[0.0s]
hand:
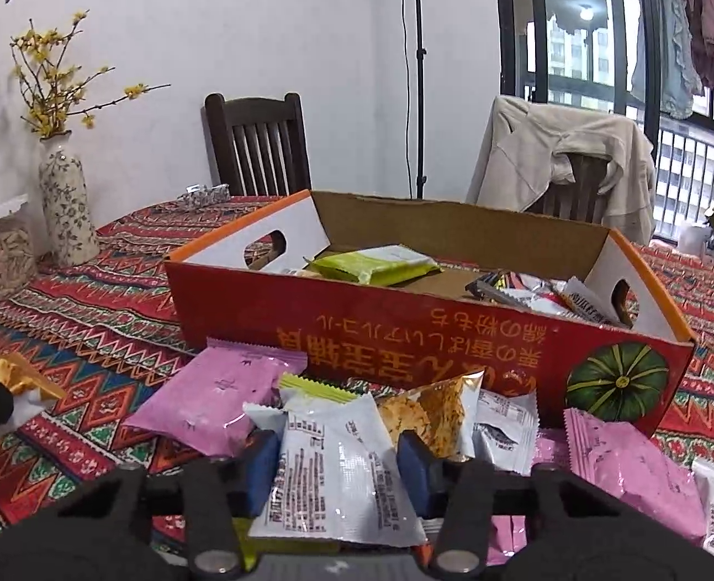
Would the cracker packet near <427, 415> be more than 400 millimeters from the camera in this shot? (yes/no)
No
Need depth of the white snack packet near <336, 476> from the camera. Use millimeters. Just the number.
118
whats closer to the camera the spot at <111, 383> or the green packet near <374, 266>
spot at <111, 383>
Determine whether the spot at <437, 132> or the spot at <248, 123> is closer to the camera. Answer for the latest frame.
spot at <248, 123>
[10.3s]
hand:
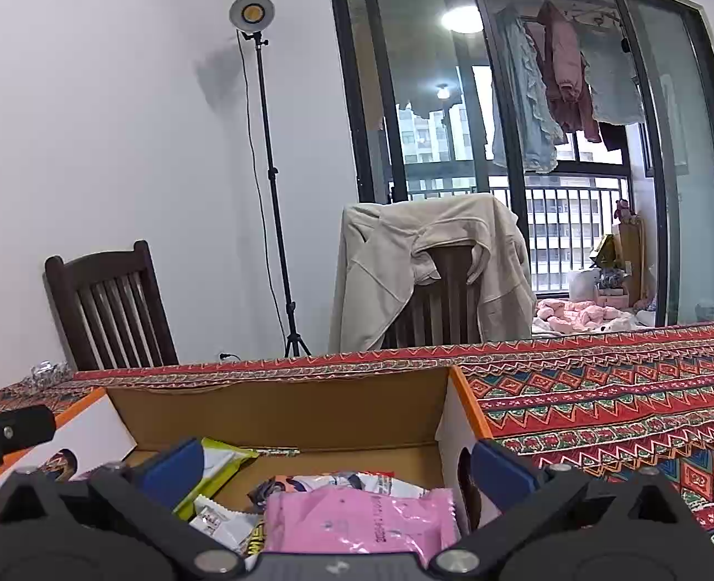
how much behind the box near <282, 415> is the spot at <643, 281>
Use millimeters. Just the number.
2749
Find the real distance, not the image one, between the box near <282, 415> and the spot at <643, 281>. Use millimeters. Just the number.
3826
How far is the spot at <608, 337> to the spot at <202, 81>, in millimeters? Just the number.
1779
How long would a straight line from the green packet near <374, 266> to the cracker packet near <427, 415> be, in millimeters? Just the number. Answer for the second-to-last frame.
168
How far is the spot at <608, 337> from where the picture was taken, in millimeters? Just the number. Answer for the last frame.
521
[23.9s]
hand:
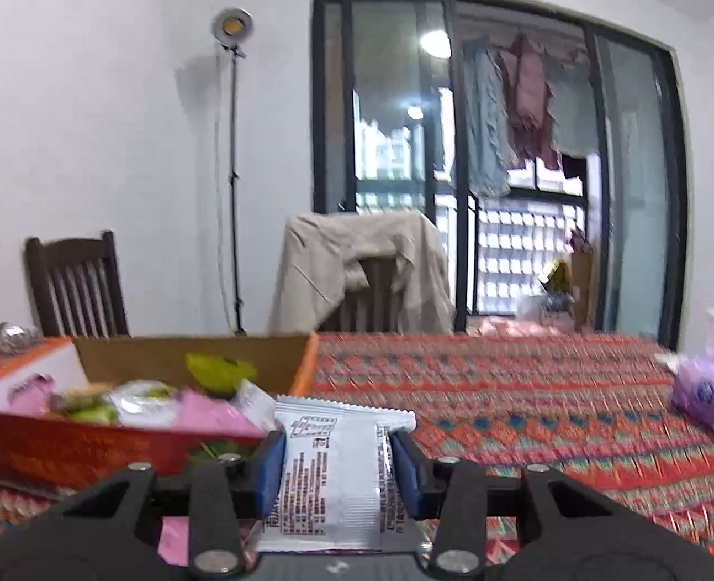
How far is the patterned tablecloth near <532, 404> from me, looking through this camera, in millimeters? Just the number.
406
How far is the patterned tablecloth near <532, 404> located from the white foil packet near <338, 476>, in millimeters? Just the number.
355
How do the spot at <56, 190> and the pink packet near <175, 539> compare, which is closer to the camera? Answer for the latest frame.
pink packet near <175, 539>
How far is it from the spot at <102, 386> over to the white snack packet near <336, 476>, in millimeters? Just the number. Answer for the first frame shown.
210
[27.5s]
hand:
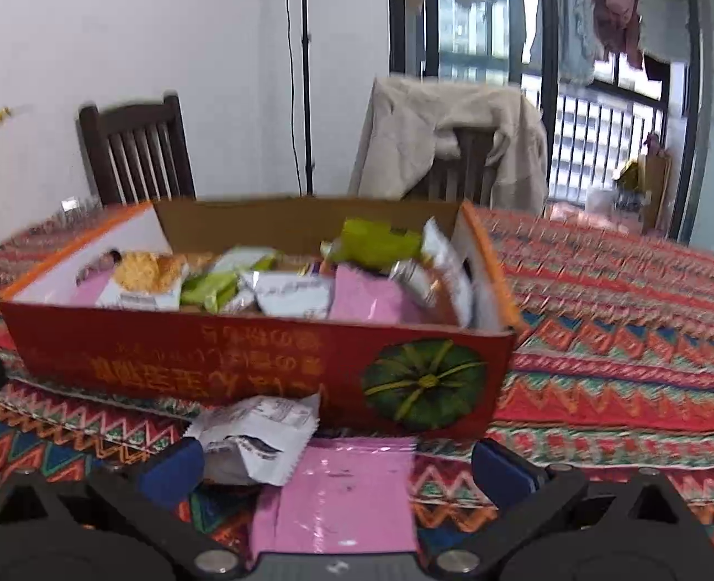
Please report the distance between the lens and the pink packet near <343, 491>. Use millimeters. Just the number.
153
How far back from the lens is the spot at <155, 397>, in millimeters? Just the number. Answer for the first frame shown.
205
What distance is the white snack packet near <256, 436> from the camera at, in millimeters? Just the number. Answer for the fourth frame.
159
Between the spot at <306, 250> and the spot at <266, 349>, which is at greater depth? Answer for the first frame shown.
spot at <306, 250>
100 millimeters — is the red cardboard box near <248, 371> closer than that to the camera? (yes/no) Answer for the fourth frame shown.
No
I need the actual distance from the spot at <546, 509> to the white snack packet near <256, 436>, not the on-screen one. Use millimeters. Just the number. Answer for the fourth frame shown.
125
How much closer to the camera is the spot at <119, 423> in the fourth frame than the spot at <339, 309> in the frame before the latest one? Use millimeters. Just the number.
1039
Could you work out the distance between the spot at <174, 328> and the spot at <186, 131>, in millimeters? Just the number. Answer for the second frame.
782
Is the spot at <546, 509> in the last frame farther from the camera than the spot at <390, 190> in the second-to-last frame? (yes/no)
No
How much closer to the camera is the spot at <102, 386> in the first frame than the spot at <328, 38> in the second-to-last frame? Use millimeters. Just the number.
1692
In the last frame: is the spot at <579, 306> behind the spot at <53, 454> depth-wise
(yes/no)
Yes
